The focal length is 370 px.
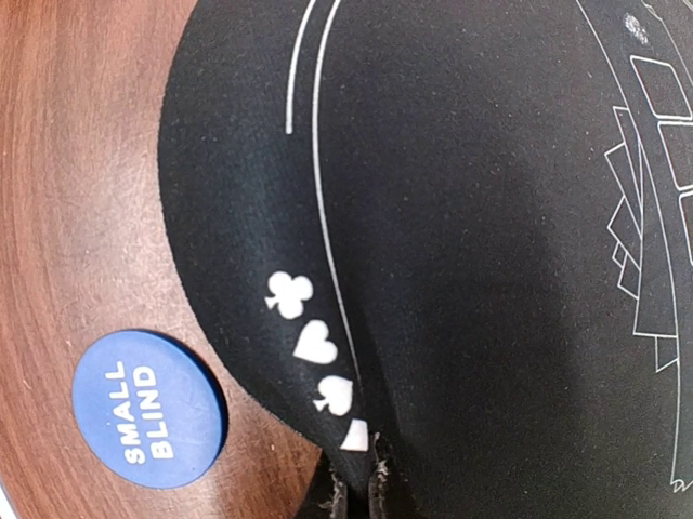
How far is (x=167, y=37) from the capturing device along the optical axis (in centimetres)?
9.7

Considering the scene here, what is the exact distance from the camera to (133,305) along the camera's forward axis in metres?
0.089

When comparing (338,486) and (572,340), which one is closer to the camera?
(338,486)

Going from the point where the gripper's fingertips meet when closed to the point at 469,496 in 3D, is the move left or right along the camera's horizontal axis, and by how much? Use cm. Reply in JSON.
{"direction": "right", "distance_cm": 3.6}

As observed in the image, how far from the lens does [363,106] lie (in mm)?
106

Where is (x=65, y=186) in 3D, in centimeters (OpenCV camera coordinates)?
(-9.0, -2.2, 8.9)

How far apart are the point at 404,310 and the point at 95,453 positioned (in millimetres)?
104

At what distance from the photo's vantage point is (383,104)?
0.350 ft

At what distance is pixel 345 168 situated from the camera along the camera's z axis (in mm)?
104

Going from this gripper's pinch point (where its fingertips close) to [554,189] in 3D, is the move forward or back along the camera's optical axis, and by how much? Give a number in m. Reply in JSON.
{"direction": "forward", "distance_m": 0.020}

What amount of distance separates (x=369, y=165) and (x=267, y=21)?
6.2 cm

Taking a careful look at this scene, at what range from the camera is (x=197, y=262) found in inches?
3.82

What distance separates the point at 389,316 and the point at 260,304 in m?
0.035

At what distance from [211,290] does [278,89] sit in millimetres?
63

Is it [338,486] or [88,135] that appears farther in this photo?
[88,135]

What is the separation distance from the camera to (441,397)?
0.323 ft

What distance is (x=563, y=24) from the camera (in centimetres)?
12.2

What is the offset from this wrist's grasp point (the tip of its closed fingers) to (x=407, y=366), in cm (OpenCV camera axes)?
(1.4, -2.4, 0.7)

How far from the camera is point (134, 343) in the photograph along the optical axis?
0.087 m

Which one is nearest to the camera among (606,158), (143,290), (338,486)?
(338,486)

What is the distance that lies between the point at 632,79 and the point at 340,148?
0.151m

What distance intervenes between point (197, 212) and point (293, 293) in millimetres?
36

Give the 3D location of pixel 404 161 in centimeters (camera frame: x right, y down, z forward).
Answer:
(1.6, -2.8, 10.5)

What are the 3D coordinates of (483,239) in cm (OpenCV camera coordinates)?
(4.0, -0.5, 10.6)

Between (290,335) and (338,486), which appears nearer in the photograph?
(338,486)

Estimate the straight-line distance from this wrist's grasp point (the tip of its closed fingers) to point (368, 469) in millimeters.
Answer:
20

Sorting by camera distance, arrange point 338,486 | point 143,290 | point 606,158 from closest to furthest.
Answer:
point 338,486 → point 143,290 → point 606,158
